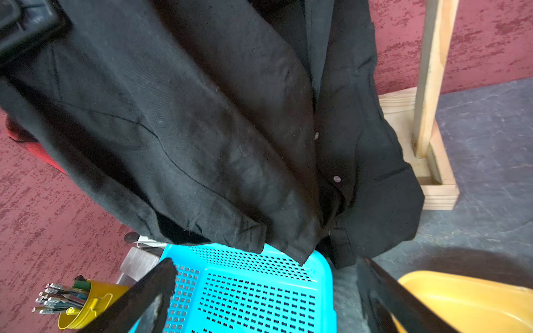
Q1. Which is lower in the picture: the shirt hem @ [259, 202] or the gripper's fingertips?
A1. In the picture, the gripper's fingertips appear lower than the shirt hem @ [259, 202].

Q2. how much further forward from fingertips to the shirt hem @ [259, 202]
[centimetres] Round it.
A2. Around 8cm forward.

